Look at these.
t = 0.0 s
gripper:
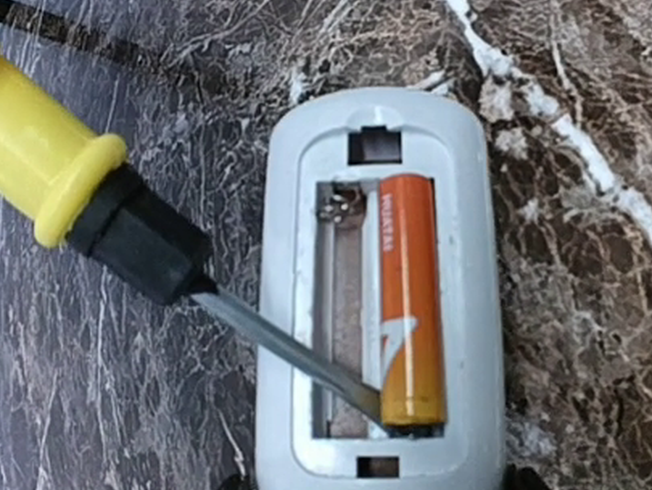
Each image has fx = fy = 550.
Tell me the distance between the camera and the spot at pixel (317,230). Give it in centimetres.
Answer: 9.8 cm
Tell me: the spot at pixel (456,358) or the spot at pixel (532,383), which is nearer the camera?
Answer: The spot at pixel (456,358)
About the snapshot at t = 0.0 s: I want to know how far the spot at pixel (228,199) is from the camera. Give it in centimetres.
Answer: 22.6 cm
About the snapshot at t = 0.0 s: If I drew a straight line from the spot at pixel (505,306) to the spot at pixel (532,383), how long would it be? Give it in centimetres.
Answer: 2.2 cm
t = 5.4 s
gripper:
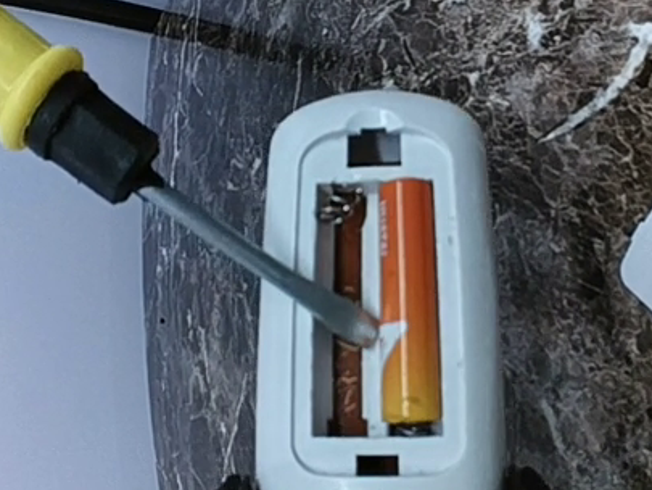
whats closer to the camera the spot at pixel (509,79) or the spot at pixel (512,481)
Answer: The spot at pixel (512,481)
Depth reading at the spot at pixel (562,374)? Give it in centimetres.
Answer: 14.9 cm
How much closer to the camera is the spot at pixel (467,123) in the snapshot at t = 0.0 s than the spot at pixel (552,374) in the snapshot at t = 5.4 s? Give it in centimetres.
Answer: 5.1 cm
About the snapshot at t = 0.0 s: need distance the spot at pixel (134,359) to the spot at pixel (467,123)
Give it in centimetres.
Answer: 22.4 cm
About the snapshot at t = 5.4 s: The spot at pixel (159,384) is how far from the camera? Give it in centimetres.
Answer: 52.6 cm
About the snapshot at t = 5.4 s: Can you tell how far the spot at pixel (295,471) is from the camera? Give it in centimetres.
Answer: 8.5 cm
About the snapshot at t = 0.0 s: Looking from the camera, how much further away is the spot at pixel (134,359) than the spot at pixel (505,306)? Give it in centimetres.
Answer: 12.6 cm
